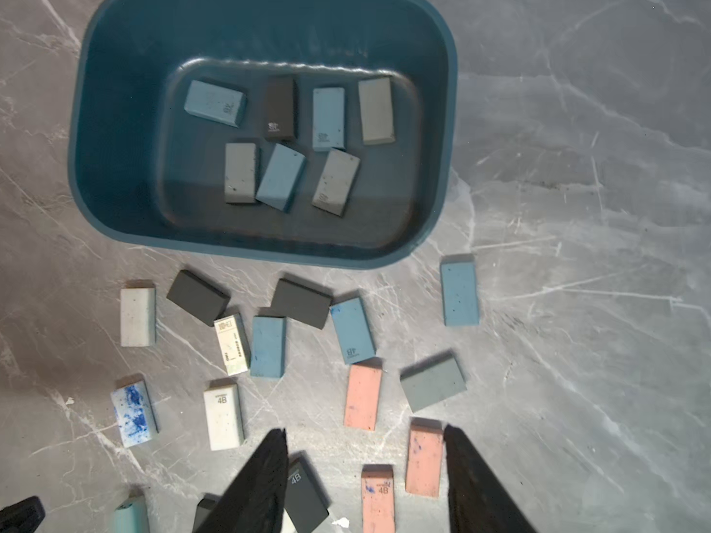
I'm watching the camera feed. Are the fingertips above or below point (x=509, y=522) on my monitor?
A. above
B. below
A
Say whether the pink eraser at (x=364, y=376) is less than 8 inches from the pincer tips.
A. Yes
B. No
A
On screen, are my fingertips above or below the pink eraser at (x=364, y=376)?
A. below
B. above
A
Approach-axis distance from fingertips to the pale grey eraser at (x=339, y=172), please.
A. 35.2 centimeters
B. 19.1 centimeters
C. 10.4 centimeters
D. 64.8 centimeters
B
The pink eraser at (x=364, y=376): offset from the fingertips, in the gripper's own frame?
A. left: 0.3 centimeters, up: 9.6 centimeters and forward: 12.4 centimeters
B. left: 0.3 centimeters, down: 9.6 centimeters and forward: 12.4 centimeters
B
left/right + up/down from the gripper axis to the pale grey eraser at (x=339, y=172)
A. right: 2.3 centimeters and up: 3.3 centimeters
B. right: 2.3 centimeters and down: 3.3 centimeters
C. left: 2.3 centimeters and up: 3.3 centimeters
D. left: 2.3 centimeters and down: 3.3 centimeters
C
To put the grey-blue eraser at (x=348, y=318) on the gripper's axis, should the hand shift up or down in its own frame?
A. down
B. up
A
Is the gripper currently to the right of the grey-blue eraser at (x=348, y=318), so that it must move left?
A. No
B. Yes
B
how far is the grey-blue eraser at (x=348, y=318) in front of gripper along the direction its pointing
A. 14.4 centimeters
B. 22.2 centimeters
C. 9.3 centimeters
A
